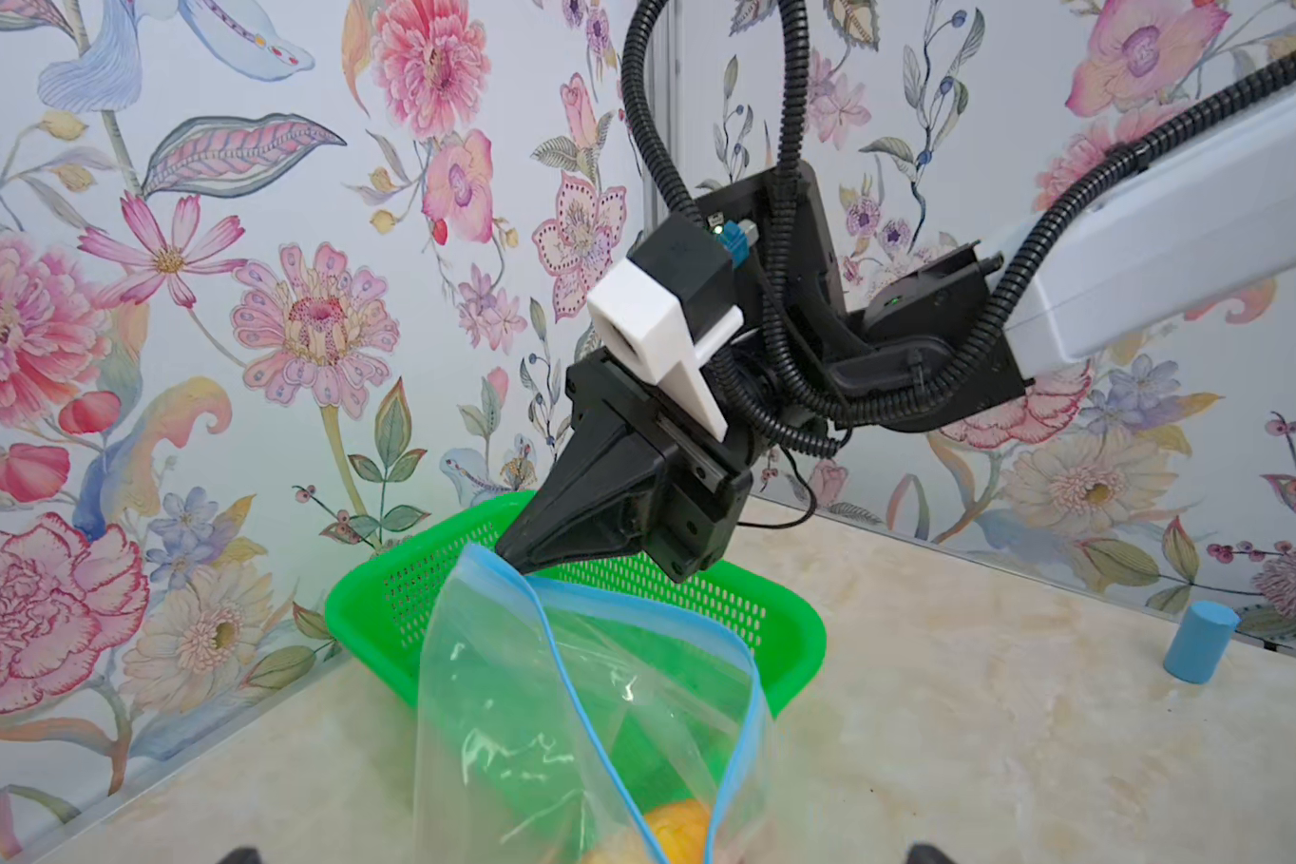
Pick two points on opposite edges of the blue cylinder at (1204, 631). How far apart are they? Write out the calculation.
Real span ≈ 6.3 cm
Endpoints: (1183, 679), (1218, 603)
Span in pixels = √((1218 − 1183)² + (679 − 603)²) = 84 px
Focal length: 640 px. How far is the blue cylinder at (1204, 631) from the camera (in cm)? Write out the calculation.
Depth = focal length × real span ÷ span in pixels = 640 × 6.3 ÷ 84 = 48.0 cm
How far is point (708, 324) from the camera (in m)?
0.231
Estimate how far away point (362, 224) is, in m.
0.581
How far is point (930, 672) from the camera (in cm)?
55.4
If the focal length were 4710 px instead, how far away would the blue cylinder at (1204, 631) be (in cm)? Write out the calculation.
Depth = focal length × real span ÷ span in pixels = 4710 × 6.3 ÷ 84 = 353.2 cm
